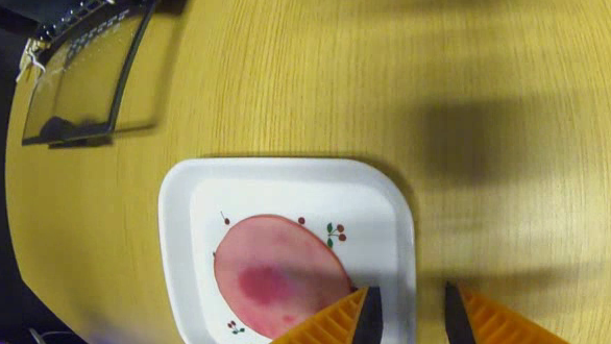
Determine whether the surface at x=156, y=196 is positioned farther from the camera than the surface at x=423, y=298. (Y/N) Y.
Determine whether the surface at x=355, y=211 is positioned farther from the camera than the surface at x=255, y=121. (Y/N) N.
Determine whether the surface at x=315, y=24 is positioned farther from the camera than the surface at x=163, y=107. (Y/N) N.
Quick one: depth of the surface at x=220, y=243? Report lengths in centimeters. Approximately 19.6 centimeters.
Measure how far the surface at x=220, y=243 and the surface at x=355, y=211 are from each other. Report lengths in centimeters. Approximately 8.9 centimeters.
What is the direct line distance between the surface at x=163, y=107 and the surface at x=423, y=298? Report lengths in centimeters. Approximately 21.4 centimeters.
